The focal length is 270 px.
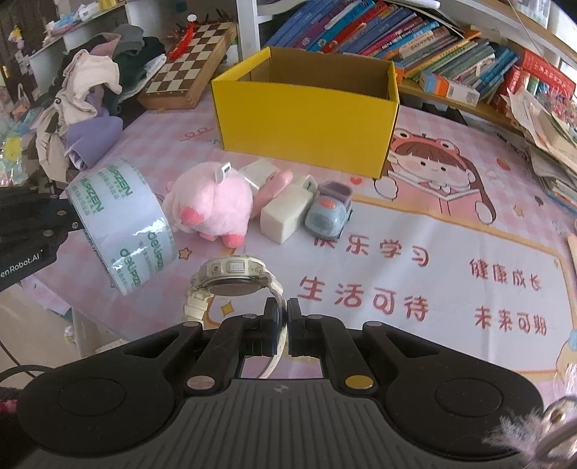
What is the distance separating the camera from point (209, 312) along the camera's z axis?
24.2 centimetres

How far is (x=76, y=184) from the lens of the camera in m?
0.123

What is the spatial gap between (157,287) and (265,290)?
11.5 centimetres

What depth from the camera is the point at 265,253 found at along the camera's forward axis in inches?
11.09

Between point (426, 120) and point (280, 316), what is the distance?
21.42 inches

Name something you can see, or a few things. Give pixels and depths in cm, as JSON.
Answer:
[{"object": "blue toy car", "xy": [330, 215], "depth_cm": 26.4}, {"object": "pink plush pig", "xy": [213, 200], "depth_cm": 23.2}, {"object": "white block", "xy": [287, 215], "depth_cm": 26.0}, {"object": "cream wristwatch", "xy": [231, 278], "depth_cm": 14.0}, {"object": "pink case", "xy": [276, 186], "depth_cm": 26.4}]

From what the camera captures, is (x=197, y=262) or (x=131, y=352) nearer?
(x=131, y=352)

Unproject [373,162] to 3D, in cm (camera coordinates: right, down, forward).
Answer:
(12.2, -10.1, 32.6)

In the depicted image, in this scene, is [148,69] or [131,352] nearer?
[131,352]

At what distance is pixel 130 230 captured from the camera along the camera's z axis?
0.129 meters

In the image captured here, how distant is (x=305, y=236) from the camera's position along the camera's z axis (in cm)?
29.3

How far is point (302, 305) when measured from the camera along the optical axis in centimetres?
24.6

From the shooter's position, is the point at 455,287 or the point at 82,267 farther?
the point at 82,267

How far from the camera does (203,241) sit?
29.3 cm

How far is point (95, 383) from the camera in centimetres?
4.7

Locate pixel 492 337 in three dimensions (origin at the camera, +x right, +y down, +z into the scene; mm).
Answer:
(227, 104, 206)

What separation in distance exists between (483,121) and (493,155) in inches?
5.59

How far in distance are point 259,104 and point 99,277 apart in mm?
290
